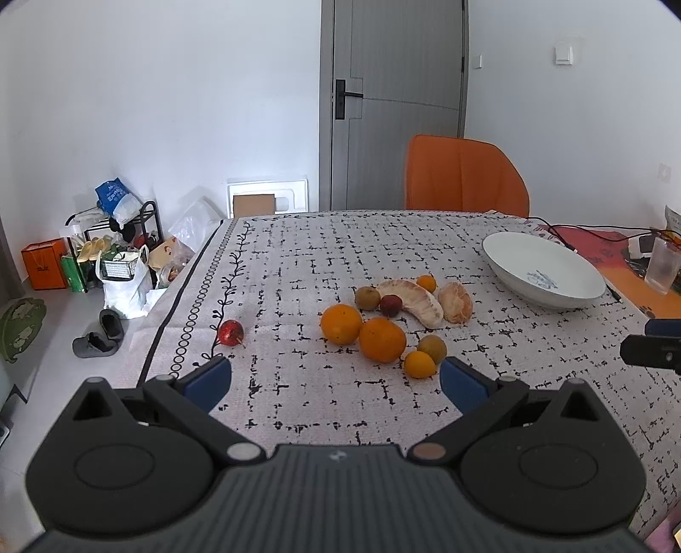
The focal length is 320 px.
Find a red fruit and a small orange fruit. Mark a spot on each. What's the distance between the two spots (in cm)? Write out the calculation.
Red fruit: pixel (230, 333), depth ≈ 28.5 cm
Small orange fruit: pixel (341, 321), depth ≈ 28.8 cm
Gap across the image ≈ 10.5 cm
Depth gap = 28.8 - 28.5 = 0.3 cm
Total distance = √(gap across the image² + depth gap²) = √(10.5² + 0.3²) = 10.5 cm
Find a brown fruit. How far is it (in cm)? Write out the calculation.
Position in the image: (367, 298)
Opposite edges: (354, 298), (380, 298)
Apparent size = 380 - 354 = 26 px
Actual size ≈ 2.8 cm
Depth = focal length × actual size / apparent size = 320 × 2.8 / 26 = 34.5 cm
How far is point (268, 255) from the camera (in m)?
0.463
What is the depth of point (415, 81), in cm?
153.6
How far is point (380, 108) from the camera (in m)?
1.604
